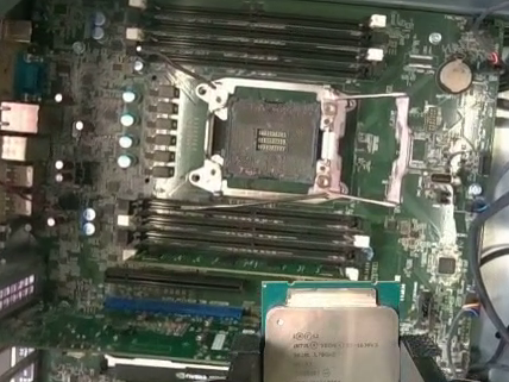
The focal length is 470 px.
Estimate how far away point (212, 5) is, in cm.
30.4
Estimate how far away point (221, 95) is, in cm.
30.3
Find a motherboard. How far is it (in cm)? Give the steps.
Pixel: (242, 142)
Opposite edges: (41, 198), (465, 234)
Size in pixels = √((465 − 41)² + (234 − 198)²) = 426 px
True size ≈ 28.2 cm
Distance from the camera = focal length × true size ÷ size in pixels = 470 × 28.2 ÷ 426 = 31.1 cm
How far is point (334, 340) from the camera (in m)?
0.148
